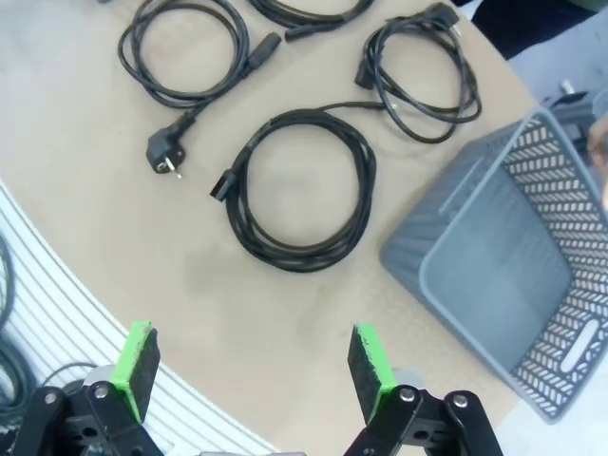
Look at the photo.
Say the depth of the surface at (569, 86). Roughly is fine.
133 cm
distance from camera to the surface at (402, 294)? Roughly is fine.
39 cm
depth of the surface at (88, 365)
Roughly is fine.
49 cm
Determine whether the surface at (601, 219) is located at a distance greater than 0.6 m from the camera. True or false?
false
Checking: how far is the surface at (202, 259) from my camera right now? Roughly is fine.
36 cm
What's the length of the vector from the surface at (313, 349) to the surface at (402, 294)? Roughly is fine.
12 cm
